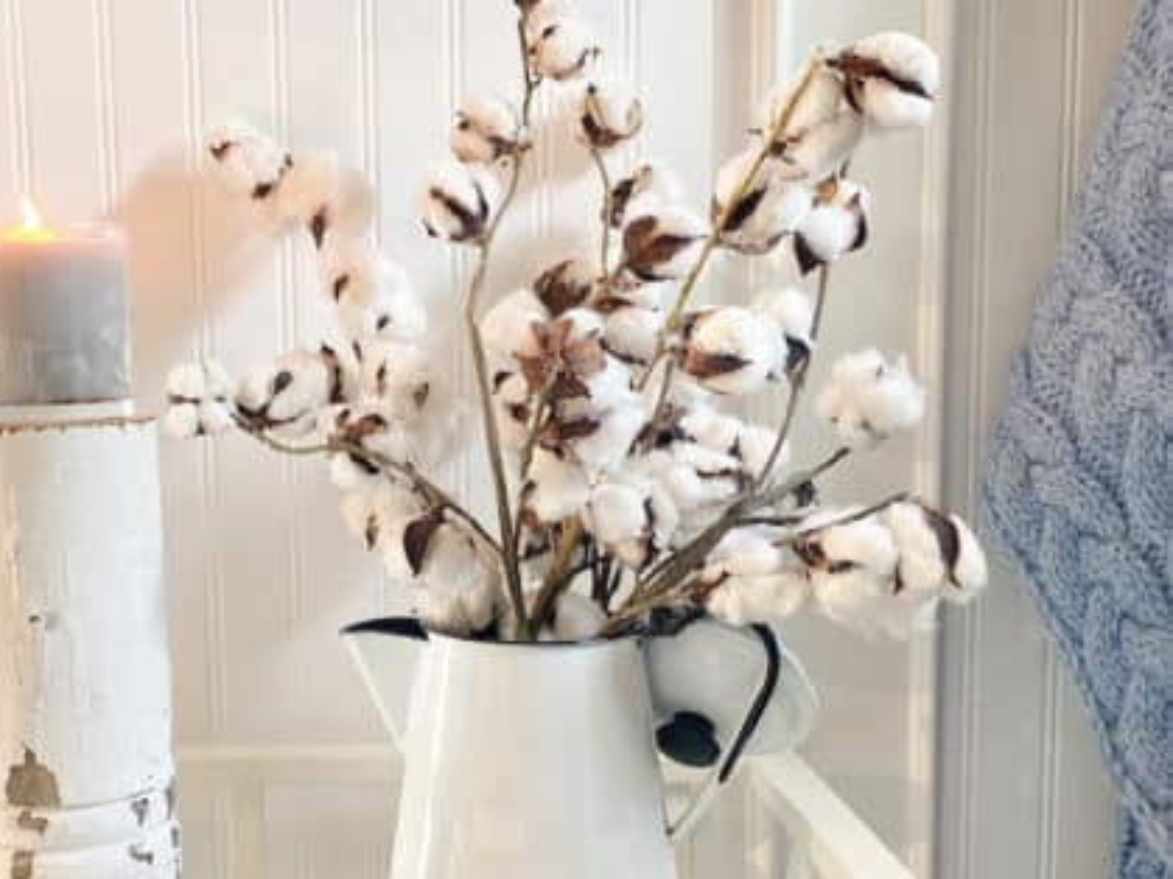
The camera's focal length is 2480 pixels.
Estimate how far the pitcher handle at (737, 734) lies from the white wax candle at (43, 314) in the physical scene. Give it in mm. roughly 365 millimeters
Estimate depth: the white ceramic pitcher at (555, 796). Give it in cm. roughly 109.5 centimeters
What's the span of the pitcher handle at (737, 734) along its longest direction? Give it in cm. roughly 9.9 centimeters
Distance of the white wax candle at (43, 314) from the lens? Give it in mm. roughly 1080 millimeters
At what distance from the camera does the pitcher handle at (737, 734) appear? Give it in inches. roughly 44.8 inches
